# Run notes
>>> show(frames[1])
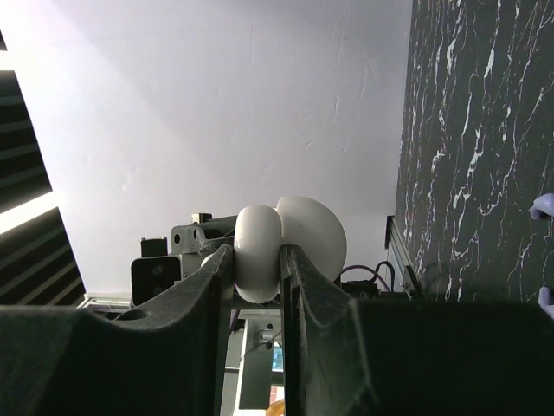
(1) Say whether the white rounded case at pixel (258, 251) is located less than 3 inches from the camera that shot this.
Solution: no
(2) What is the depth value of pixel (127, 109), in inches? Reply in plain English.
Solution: Relative to the camera, pixel (127, 109) sits at a depth of 33.1 inches.
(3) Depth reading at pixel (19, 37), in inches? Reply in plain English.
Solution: Seen from the camera, pixel (19, 37) lies at a depth of 31.6 inches.
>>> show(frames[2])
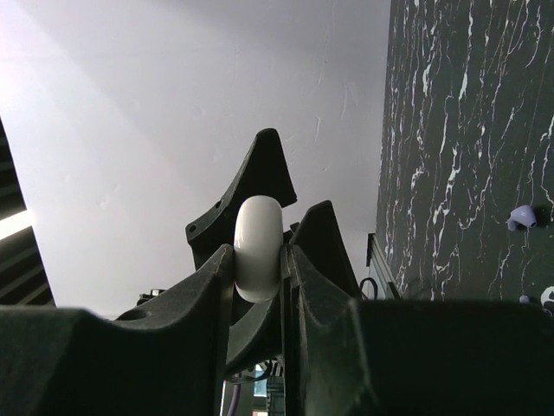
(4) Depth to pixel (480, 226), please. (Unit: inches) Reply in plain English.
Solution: In camera coordinates, pixel (480, 226) has a depth of 12.8 inches.
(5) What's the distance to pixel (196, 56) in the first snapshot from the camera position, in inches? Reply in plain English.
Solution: The range from the camera to pixel (196, 56) in the first snapshot is 30.1 inches.
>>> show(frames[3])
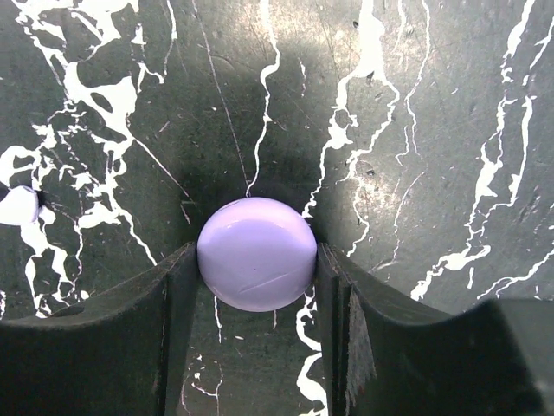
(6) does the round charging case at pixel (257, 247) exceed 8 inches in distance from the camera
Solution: no
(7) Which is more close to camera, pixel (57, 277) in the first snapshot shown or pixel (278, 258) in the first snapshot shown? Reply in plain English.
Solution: Weighing pixel (57, 277) in the first snapshot shown against pixel (278, 258) in the first snapshot shown for camera distance, the nearer is pixel (278, 258) in the first snapshot shown.
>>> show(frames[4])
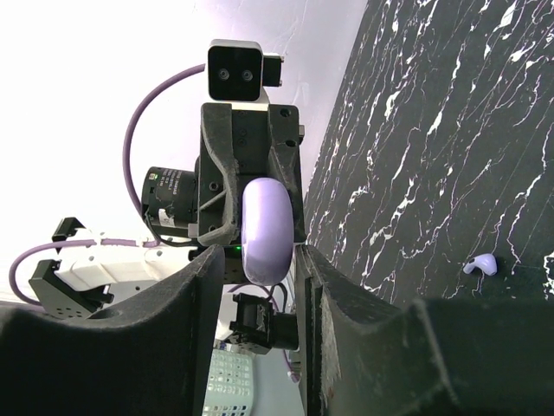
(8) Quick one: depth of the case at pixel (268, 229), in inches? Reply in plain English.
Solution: The case at pixel (268, 229) lies at roughly 5.4 inches from the camera.
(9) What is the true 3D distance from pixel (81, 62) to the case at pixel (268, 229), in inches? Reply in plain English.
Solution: Measured point to point, pixel (81, 62) and the case at pixel (268, 229) are 28.4 inches apart.
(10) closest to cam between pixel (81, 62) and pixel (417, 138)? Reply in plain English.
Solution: Of pixel (81, 62) and pixel (417, 138), the camera is closer to pixel (417, 138).
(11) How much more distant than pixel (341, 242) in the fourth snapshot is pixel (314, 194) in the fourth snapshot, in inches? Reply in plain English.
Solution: The range offset of pixel (314, 194) in the fourth snapshot beyond pixel (341, 242) in the fourth snapshot is 7.6 inches.
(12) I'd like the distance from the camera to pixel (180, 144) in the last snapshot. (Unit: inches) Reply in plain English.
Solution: The distance from the camera to pixel (180, 144) in the last snapshot is 29.6 inches.
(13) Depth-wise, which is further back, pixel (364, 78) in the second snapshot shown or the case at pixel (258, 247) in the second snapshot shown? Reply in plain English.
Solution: Out of pixel (364, 78) in the second snapshot shown and the case at pixel (258, 247) in the second snapshot shown, the one further from the camera is pixel (364, 78) in the second snapshot shown.
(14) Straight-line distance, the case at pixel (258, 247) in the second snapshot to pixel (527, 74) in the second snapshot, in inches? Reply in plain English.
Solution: distance from the case at pixel (258, 247) in the second snapshot to pixel (527, 74) in the second snapshot is roughly 10.2 inches
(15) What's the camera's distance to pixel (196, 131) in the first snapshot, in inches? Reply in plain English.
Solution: Looking through the camera, pixel (196, 131) in the first snapshot is about 33.0 inches away.
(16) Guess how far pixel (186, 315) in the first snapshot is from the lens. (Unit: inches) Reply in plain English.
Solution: The z-distance from the camera to pixel (186, 315) in the first snapshot is 2.8 inches.
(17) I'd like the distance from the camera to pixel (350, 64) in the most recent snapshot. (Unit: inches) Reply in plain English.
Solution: The camera is separated from pixel (350, 64) in the most recent snapshot by 27.1 inches.
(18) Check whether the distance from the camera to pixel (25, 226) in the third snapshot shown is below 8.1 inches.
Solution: yes
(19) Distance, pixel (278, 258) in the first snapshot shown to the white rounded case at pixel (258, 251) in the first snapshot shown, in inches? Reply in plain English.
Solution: The real-world distance between pixel (278, 258) in the first snapshot shown and the white rounded case at pixel (258, 251) in the first snapshot shown is approximately 0.4 inches.
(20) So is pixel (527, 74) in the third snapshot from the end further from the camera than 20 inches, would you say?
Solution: no
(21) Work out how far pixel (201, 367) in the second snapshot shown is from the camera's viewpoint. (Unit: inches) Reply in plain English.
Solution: The scene depth at pixel (201, 367) in the second snapshot shown is 2.8 inches.
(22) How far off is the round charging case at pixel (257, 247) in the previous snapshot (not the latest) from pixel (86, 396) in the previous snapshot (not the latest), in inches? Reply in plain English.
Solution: The distance of pixel (86, 396) in the previous snapshot (not the latest) from the round charging case at pixel (257, 247) in the previous snapshot (not the latest) is about 3.0 inches.
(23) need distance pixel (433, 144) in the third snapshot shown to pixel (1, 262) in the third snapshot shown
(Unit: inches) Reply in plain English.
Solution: The real-world distance between pixel (433, 144) in the third snapshot shown and pixel (1, 262) in the third snapshot shown is approximately 8.0 inches.
